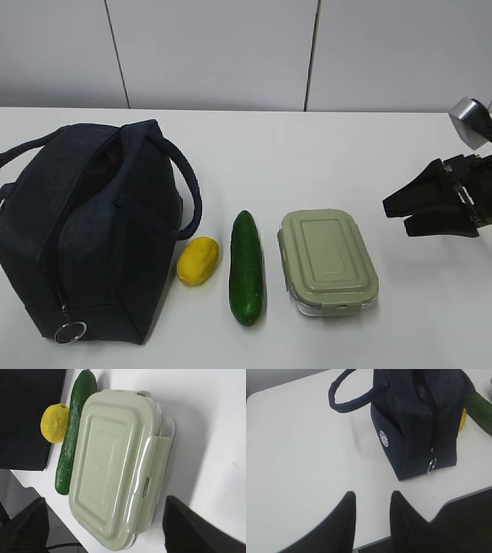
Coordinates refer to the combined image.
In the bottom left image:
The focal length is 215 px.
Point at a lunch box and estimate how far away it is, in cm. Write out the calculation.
Location: (110, 465)
Endpoints: (106, 547), (134, 391)
Apparent span = √((134 - 106)² + (547 - 391)²) = 158 px
Actual span ≈ 14.4 cm
Distance = focal length · actual span / apparent span = 215 · 14.4 / 158 = 19.6 cm
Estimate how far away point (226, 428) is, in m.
0.17
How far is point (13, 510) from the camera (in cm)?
96.7
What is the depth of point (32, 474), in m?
0.47
